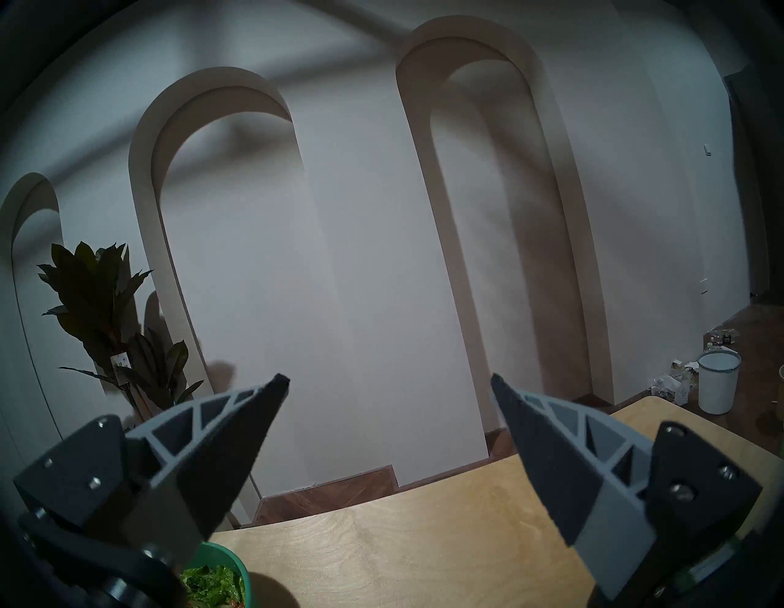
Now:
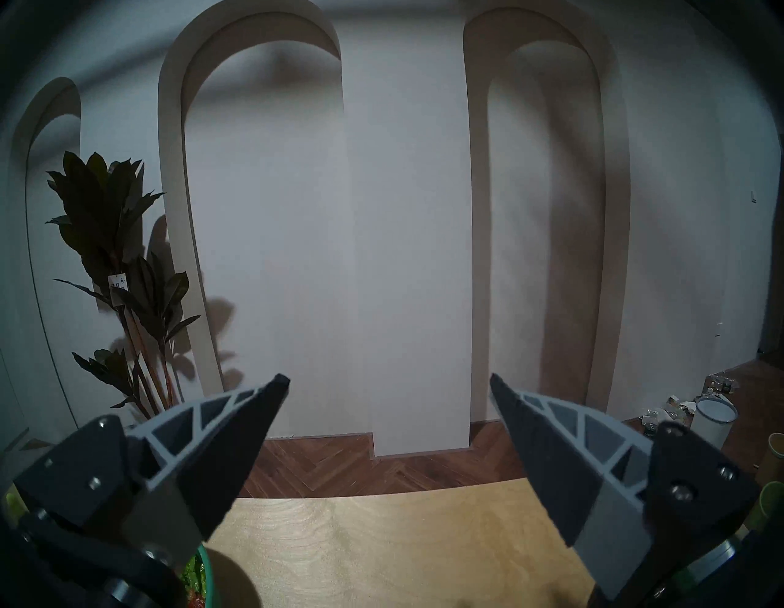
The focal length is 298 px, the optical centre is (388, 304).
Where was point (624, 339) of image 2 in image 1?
[611, 317]
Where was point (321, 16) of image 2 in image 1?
[266, 84]
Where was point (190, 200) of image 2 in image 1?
[176, 274]
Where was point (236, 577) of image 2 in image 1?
[274, 589]
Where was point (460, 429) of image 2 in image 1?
[476, 440]
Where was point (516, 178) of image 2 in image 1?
[472, 194]
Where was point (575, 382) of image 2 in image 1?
[577, 370]
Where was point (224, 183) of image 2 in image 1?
[206, 252]
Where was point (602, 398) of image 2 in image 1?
[606, 379]
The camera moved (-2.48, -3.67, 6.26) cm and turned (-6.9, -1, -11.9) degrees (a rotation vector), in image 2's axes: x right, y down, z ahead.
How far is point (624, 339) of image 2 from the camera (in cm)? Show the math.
In image 1: (611, 317)
Lens distortion: too large to triangulate
Depth ≈ 139.3 cm
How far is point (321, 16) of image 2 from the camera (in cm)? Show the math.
In image 1: (266, 84)
Lens distortion: too large to triangulate
Depth ≈ 104.3 cm
